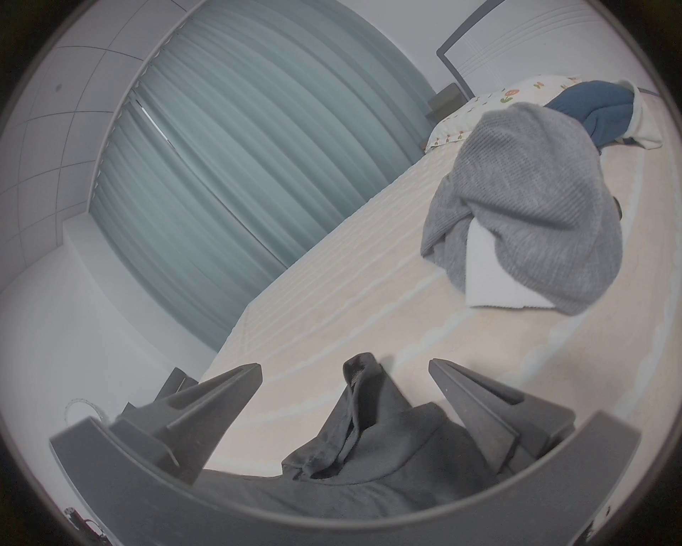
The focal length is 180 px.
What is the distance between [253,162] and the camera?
3.593 ft

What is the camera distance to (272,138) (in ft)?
3.36

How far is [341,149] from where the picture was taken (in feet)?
3.55

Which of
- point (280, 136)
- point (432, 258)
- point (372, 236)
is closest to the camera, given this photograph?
point (432, 258)

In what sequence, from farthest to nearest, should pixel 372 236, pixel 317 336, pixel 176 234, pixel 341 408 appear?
pixel 176 234 > pixel 372 236 > pixel 317 336 > pixel 341 408

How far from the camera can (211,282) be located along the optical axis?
153.6 centimetres

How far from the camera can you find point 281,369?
309mm

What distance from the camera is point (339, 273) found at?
0.47 m

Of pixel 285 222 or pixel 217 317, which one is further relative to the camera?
pixel 217 317

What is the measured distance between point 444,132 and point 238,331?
140.0cm

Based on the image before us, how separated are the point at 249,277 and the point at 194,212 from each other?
2.401 feet

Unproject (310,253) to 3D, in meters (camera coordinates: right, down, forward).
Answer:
(-0.156, -0.105, 0.956)

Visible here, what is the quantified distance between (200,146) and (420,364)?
1740 millimetres

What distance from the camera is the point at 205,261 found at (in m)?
1.43

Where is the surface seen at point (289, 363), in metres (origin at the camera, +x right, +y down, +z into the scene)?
(-0.092, 0.162, 0.305)

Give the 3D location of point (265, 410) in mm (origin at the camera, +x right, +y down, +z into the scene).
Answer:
(-122, 223, 244)

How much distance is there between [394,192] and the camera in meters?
0.68

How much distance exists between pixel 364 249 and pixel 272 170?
3.524 feet

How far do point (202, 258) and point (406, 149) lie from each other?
1.90 m

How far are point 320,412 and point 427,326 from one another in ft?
0.51

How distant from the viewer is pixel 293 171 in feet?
3.73

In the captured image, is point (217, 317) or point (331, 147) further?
point (217, 317)

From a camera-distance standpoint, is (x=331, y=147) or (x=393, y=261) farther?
(x=331, y=147)
